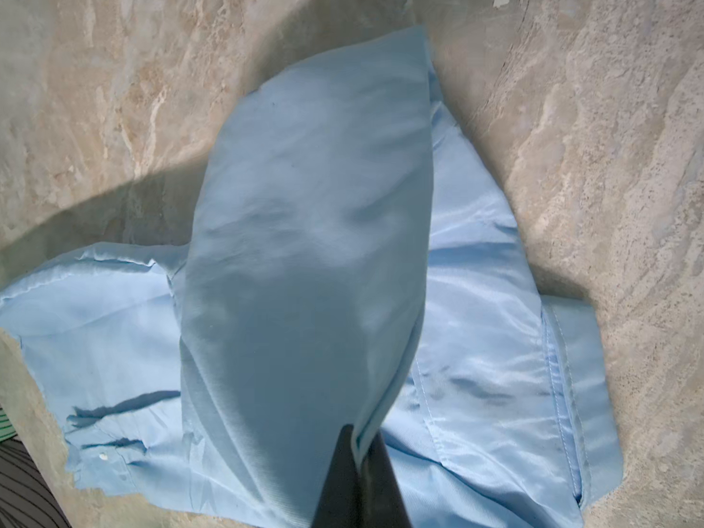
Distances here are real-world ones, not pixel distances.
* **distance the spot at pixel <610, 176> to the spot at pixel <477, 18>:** 12.3 centimetres
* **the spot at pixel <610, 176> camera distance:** 19.6 centimetres
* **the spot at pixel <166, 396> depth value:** 37.2 centimetres
